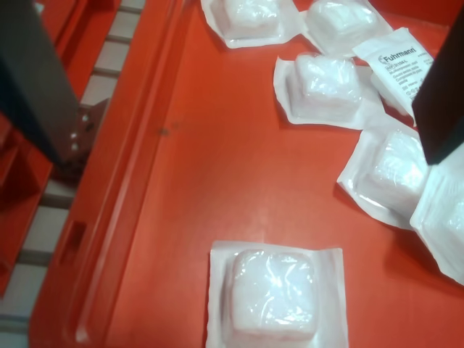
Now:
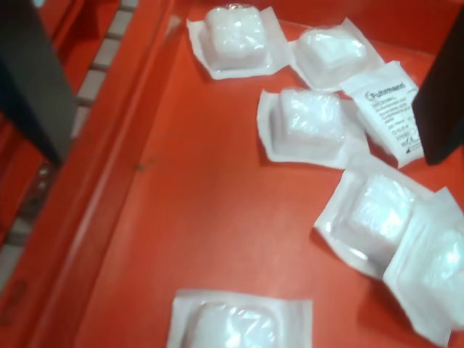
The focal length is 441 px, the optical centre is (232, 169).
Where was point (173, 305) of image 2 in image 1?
[211, 255]
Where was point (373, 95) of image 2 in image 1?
[385, 58]
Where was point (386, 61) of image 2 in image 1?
[394, 29]
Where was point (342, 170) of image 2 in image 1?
[360, 131]
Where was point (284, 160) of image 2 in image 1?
[303, 122]
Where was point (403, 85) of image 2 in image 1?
[413, 50]
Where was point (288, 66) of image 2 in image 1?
[300, 35]
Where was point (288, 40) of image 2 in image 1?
[298, 10]
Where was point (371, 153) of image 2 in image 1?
[387, 113]
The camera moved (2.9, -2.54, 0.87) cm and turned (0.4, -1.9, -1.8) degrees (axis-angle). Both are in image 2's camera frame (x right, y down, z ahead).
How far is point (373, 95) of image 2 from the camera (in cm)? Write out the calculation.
Same point in image 1: (385, 58)
Lens distortion: small
Without the rotation = (385, 58) rotated by (-0.4, 1.9, 1.8) degrees = (405, 65)
Disparity in x = 405 - 373 = 32 px
Pixels from centre = 405 - 232 = 173 px
Depth = (focal length * move right - pixels from centre * move ahead) / disparity = (441 * 2.9 - 173 * 0.87) / 32 = (1278.9 - 150.51) / 32 = 1128.39 / 32 = 35.3 cm
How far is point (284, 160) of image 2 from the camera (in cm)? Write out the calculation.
Same point in image 1: (303, 122)
Lens distortion: small
Without the rotation = (303, 122) rotated by (-0.4, 1.9, 1.8) degrees = (319, 127)
Disparity in x = 319 - 284 = 35 px
Pixels from centre = 319 - 232 = 87 px
Depth = (focal length * move right - pixels from centre * move ahead) / disparity = (441 * 2.9 - 87 * 0.87) / 35 = (1278.9 - 75.69) / 35 = 1203.21 / 35 = 34.4 cm
